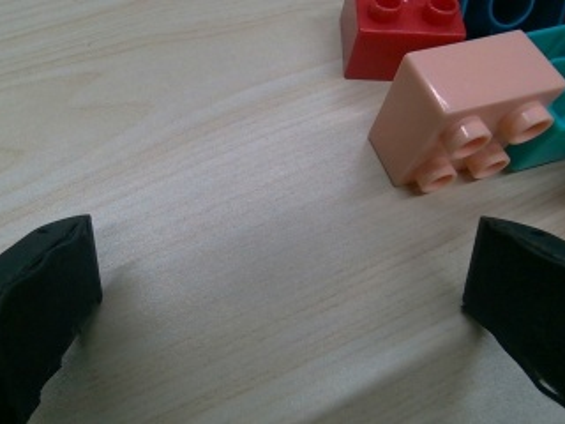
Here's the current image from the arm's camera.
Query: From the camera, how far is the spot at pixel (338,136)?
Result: Estimated at 121 mm.
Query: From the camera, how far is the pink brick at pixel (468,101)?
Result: Estimated at 88 mm.
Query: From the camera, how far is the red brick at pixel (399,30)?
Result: Estimated at 116 mm.
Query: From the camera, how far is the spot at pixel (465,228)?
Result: Estimated at 110 mm.
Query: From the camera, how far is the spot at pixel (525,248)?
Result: Estimated at 73 mm.
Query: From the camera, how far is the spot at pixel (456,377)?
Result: Estimated at 93 mm.
